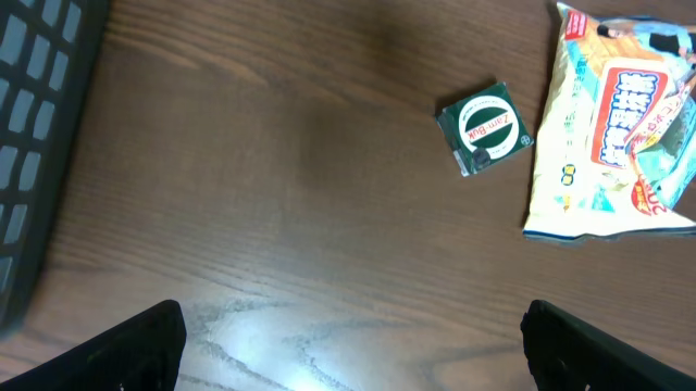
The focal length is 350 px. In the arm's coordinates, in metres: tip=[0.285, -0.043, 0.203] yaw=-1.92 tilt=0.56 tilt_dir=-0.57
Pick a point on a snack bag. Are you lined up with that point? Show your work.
Snack bag: at (614, 168)
Spot straight below the gripper: (316, 257)
Gap right in the picture ≈ 0.249 m
Gap up in the picture ≈ 0.076 m
Picture right, in the arm's axes = (cos(yaw), sin(yaw)) = (cos(-1.92), sin(-1.92)) = (-0.342, -0.940)
Picture up, in the arm's axes = (-sin(yaw), cos(yaw)) = (0.940, -0.342)
Move = gap right × picture right + gap up × picture up = 0.249 × (-0.342, -0.940) + 0.076 × (0.940, -0.342) = (-0.014, -0.260) m
New position = tip + move = (0.285, -0.043) + (-0.014, -0.260) = (0.271, -0.303) m
Length of the move = √((-0.014)² + (-0.260)²) = 0.260 m
Lined up (within 0.02 m)? 0.260 ≥ 0.02, so no
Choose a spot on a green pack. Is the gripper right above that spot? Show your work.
Green pack: at (482, 125)
Spot straight below the gripper: (316, 257)
Gap right in the picture ≈ 0.139 m
Gap up in the picture ≈ 0.115 m
Picture right, in the arm's axes = (cos(yaw), sin(yaw)) = (cos(-1.92), sin(-1.92)) = (-0.342, -0.940)
Picture up, in the arm's axes = (-sin(yaw), cos(yaw)) = (0.940, -0.342)
Move = gap right × picture right + gap up × picture up = 0.139 × (-0.342, -0.940) + 0.115 × (0.940, -0.342) = (0.061, -0.170) m
New position = tip + move = (0.285, -0.043) + (0.061, -0.170) = (0.346, -0.213) m
Length of the move = √(0.061² + (-0.170)²) = 0.181 m
Lined up (within 0.02 m)? 0.181 ≥ 0.02, so no
